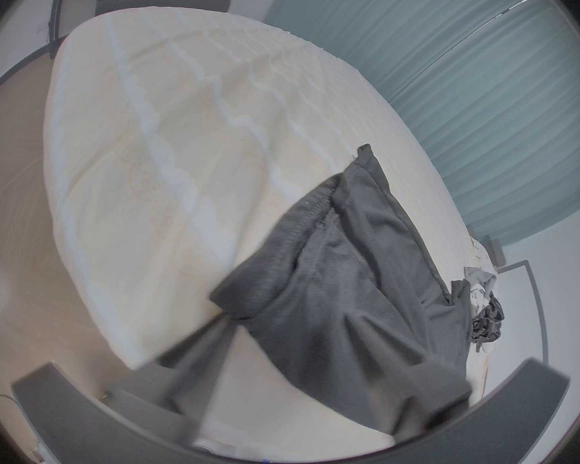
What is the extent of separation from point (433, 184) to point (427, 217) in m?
0.41

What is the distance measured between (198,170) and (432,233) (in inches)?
17.74

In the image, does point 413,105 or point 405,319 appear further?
point 413,105

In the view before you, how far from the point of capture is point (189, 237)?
8.5 centimetres

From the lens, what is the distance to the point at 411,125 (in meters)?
1.09

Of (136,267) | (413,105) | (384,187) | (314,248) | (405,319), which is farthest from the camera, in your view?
(413,105)

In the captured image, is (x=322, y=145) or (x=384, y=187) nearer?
(x=322, y=145)

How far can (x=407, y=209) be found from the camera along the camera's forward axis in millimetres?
283

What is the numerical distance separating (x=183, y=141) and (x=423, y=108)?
1.66 m

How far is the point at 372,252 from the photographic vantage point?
0.15 m

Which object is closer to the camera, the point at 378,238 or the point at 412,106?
the point at 378,238

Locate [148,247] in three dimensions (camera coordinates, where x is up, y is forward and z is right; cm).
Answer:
(-0.8, 7.4, -7.2)

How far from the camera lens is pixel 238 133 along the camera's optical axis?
12.9 cm

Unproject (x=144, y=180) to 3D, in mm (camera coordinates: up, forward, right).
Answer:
(30, 81, -86)

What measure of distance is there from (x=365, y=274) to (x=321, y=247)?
0.06m

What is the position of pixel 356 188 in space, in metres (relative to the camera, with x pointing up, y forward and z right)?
(0.051, 0.193, 0.078)

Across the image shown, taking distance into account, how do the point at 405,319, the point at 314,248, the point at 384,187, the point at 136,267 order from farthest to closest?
the point at 384,187 > the point at 405,319 > the point at 314,248 > the point at 136,267

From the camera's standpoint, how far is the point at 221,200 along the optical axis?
0.335 ft

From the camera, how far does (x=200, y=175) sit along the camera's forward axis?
0.10m

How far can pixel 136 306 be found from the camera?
6.4cm

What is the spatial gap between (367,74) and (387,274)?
66.48 inches

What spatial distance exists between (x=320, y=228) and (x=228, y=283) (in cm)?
8.4

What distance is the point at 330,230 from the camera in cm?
14.4
